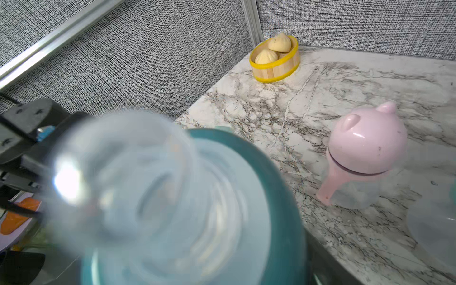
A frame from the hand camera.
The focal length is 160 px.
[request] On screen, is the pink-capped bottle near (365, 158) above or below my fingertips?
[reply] above
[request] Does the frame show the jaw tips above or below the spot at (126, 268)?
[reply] above
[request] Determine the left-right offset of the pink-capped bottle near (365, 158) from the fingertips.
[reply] right 15.3 cm
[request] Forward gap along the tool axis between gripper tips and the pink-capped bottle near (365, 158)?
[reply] 8.3 cm
